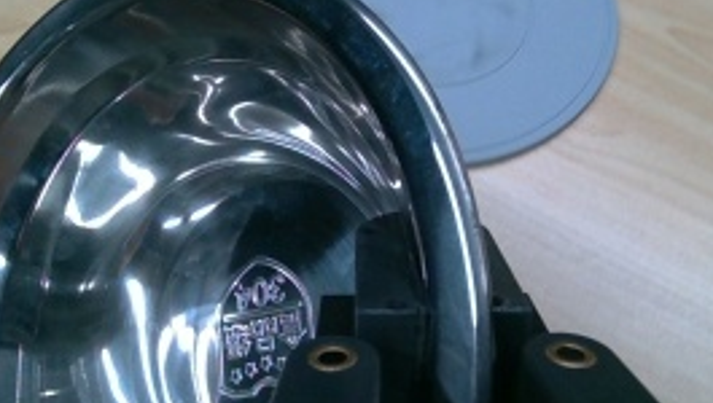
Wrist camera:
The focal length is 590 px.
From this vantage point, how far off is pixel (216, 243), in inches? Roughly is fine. 7
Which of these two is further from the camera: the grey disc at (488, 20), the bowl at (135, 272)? grey disc
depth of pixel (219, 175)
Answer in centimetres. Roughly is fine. 17
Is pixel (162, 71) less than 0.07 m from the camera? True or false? false
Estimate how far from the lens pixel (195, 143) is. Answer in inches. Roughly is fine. 6
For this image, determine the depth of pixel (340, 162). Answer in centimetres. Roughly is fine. 14
